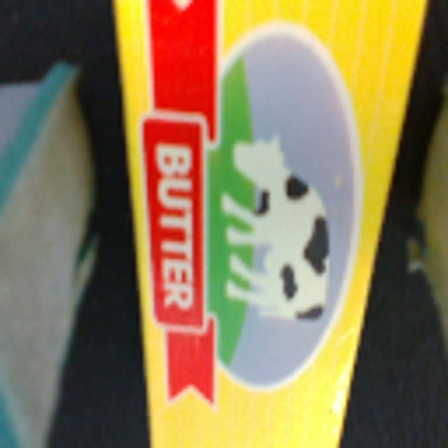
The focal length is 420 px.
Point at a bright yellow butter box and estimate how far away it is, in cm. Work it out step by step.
Pixel: (264, 134)
Edge pixels: (138, 224), (379, 224)
Size in pixels = 379 - 138 = 241 px
True size: about 3.9 cm
Distance = focal length * true size / size in pixels = 420 * 3.9 / 241 = 6.8 cm
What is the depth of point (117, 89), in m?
0.079
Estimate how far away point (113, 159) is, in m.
0.087
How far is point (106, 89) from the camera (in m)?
0.080
